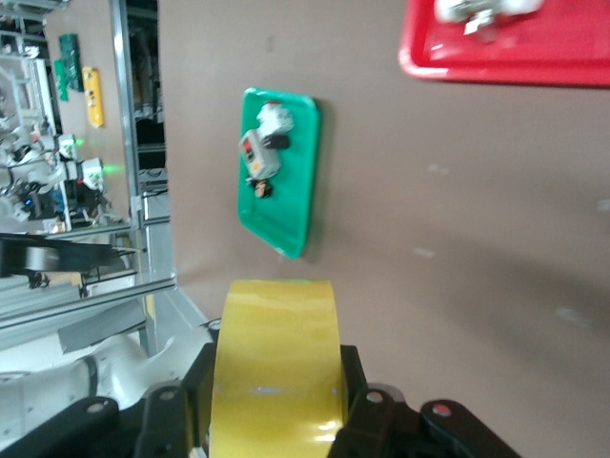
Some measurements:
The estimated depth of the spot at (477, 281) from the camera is 50.6cm.
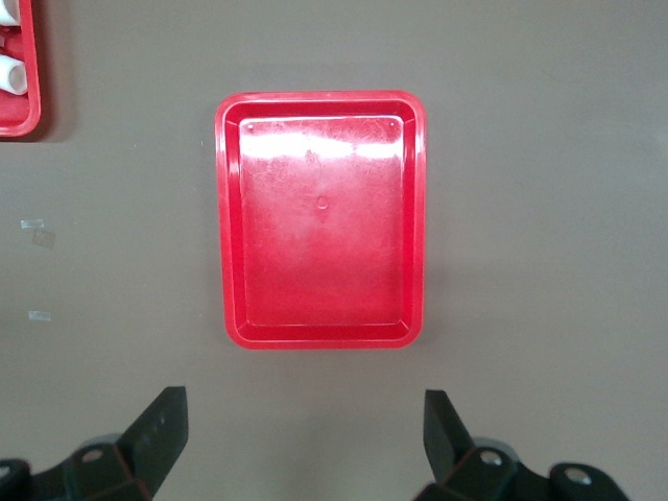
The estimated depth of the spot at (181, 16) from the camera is 51.4cm.
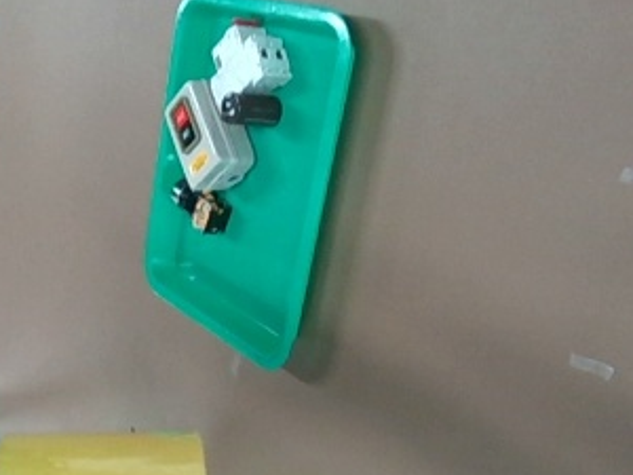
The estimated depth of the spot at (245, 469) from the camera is 87.4cm.
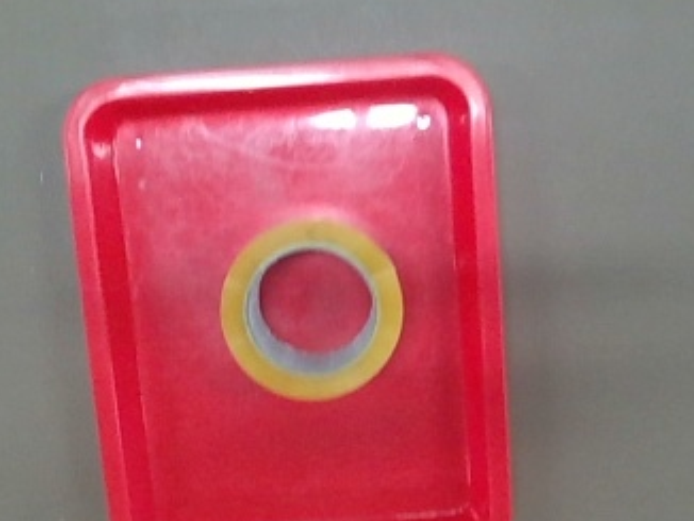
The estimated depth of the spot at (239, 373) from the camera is 56.0cm.
